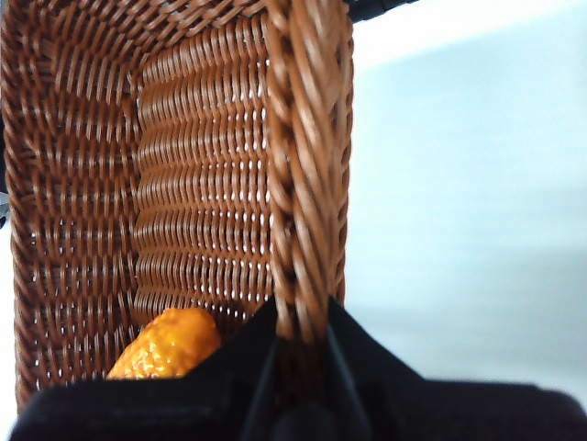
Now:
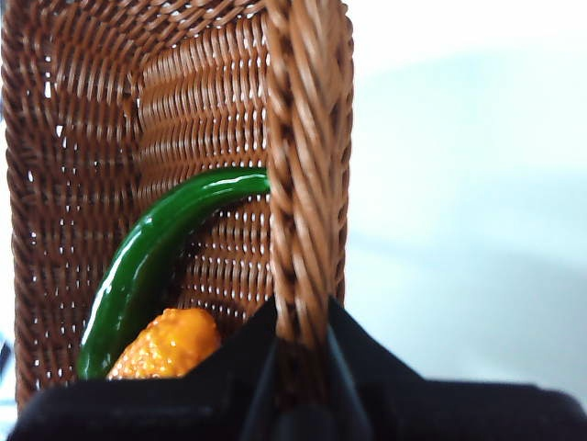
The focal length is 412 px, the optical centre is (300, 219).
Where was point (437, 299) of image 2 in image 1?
hidden
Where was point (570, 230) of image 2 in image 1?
[386, 317]
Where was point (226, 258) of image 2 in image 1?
moved
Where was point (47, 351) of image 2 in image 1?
moved
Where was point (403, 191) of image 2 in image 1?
hidden
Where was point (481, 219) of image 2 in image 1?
hidden
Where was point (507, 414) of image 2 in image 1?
on the gripper
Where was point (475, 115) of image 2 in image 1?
hidden
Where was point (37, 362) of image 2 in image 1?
moved
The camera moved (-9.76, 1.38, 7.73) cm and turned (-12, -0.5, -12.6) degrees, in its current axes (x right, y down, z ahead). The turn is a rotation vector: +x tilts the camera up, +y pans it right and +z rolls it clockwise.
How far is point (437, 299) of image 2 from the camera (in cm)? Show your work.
In image 1: hidden, so can't triangulate
Depth by eye ≈ 27.0 cm
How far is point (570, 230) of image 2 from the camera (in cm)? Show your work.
In image 1: (386, 317)
Lens distortion: small
Corrected for the turn = (386, 317) rotated by (12, 0.5, 12.6) degrees = (374, 246)
Disparity in x = 374 - 570 = -196 px
Pixels from centre = 374 - 300 = 74 px
Depth = (focal length × move right - pixels from centre × move ahead) / disparity = (412 × (-9.76) - 74 × 7.73) / (-196) = (-4021.12 - 572.02) / (-196) = -4593.14 / (-196) = 23.4 cm
